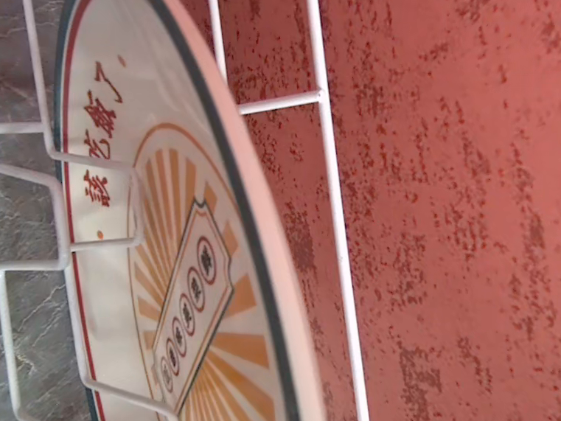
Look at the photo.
| the surface at (435, 420) vs the surface at (507, 102) depth delta | 57 millimeters |
| the surface at (73, 388) vs the surface at (9, 343) depth delta | 43 millimeters |
| the surface at (450, 175) vs the surface at (156, 352) depth delta | 45 millimeters |
| depth to the surface at (503, 35) | 211 millimeters |
| dist the surface at (9, 343) to the surface at (503, 35) | 233 millimeters |
| estimated 3D distance, the surface at (73, 388) to the surface at (450, 175) | 201 millimeters |
| the surface at (156, 352) distance from the surface at (435, 420) | 164 millimeters |
